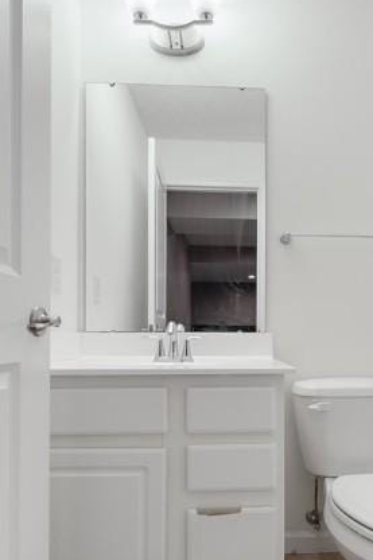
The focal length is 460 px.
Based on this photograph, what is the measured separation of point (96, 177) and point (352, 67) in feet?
3.67

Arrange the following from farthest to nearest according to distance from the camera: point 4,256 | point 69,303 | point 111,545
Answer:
point 69,303
point 111,545
point 4,256

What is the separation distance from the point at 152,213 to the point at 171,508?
3.62 feet

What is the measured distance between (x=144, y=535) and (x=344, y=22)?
202 centimetres

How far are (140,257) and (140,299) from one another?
0.16m

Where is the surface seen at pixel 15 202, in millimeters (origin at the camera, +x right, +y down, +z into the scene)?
(-313, -137, 933)

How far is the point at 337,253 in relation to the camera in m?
1.81

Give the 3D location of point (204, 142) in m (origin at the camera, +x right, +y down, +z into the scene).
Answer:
(0.08, -0.53, 1.88)

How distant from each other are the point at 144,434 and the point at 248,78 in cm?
146

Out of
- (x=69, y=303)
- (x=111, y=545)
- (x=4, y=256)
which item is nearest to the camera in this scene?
(x=4, y=256)

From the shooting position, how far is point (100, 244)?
1845 millimetres

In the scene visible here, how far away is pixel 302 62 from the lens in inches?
75.7

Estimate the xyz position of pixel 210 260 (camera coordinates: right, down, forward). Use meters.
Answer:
(0.10, -0.07, 1.83)

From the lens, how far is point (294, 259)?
5.99ft

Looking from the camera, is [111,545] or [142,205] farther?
[142,205]

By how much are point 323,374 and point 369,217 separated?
67cm

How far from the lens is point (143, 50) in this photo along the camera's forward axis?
6.46 feet

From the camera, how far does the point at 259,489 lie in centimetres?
115

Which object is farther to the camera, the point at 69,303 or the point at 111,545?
the point at 69,303

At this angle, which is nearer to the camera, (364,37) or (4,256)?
(4,256)

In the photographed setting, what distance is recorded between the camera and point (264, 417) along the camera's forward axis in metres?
1.18

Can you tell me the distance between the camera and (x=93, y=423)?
1206 mm

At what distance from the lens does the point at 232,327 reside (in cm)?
179
